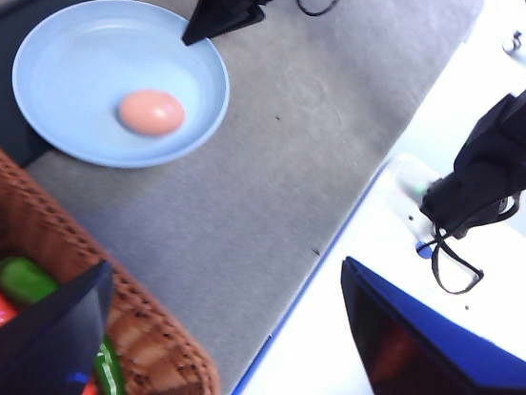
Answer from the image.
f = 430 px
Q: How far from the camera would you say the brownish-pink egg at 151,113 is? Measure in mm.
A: 437 millimeters
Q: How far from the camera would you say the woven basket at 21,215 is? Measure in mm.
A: 349 millimeters
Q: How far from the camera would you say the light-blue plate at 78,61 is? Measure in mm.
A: 476 millimeters
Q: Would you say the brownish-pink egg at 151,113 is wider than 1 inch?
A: yes
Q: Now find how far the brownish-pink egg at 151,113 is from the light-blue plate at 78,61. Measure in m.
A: 0.113 meters
